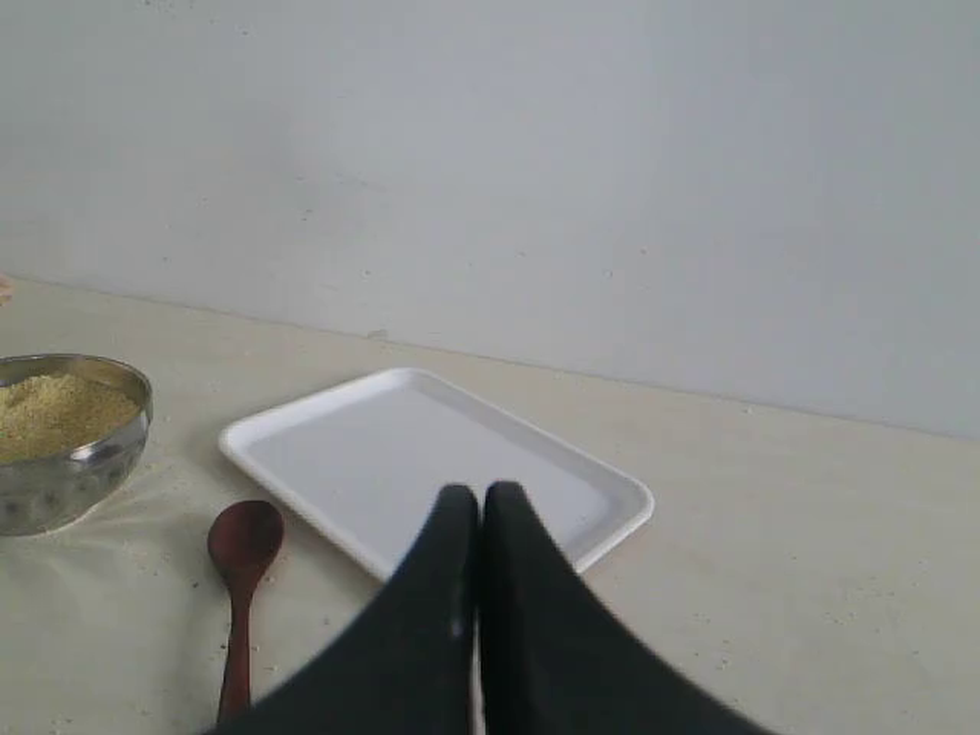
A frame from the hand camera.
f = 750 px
(1) In the camera's view, which direction should the gripper travel to reach the spoon @ <247, 532>, left or right?
Solution: Left.
(2) From the camera's point of view, which way should the gripper move to get away from the spoon @ <247, 532>, right or left?
Solution: Right.
